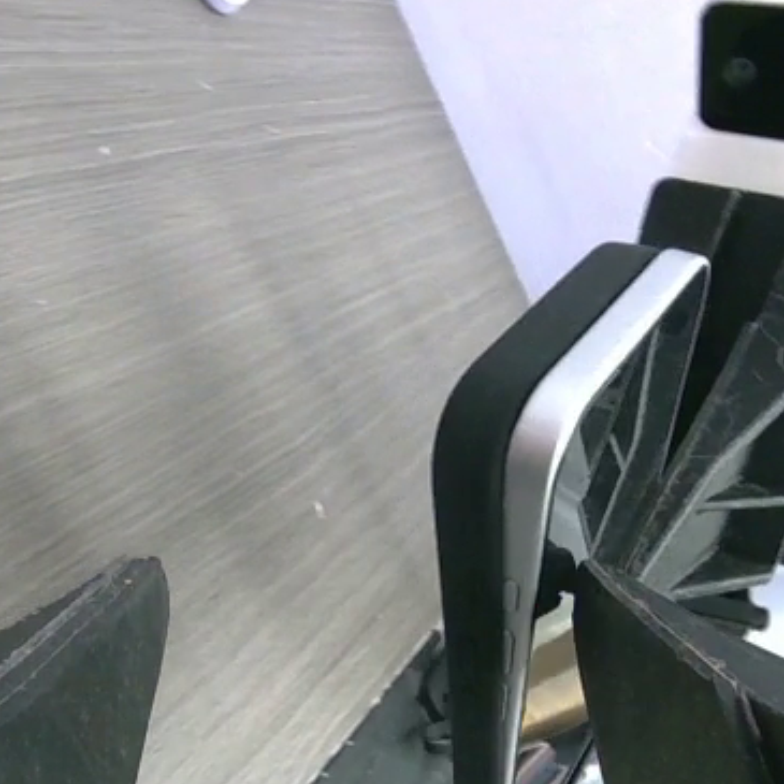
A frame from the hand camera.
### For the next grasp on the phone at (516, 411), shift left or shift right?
right

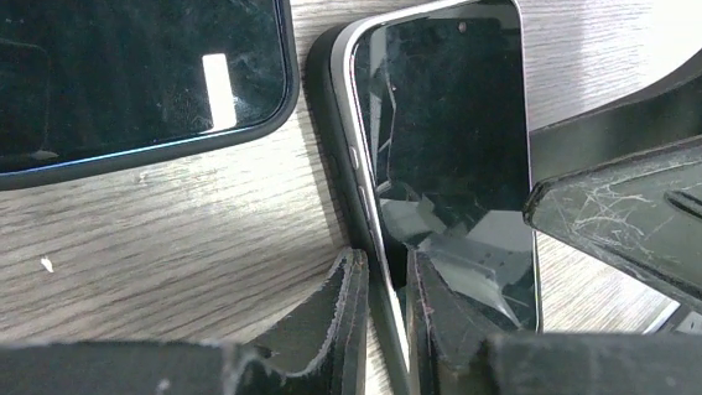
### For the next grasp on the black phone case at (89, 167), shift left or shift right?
left

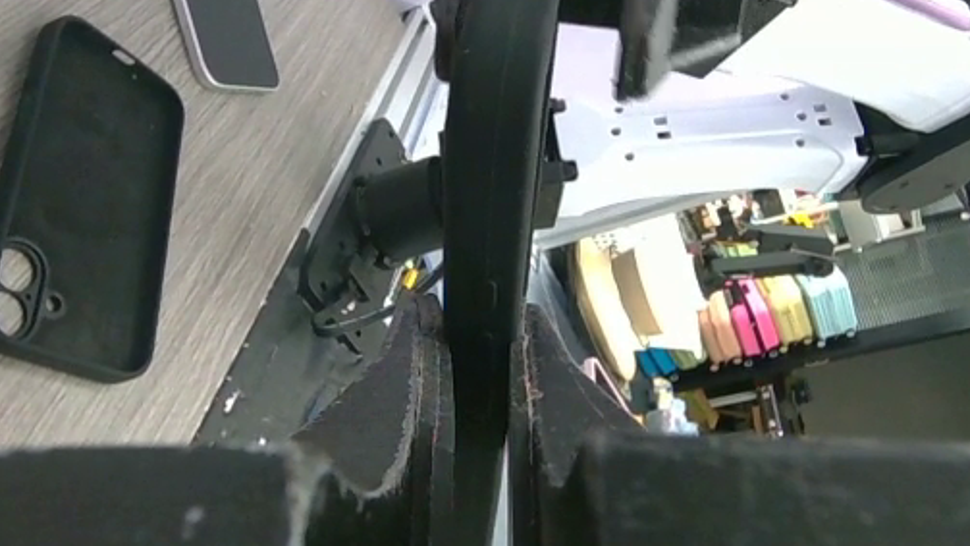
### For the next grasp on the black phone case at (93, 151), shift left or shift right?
left

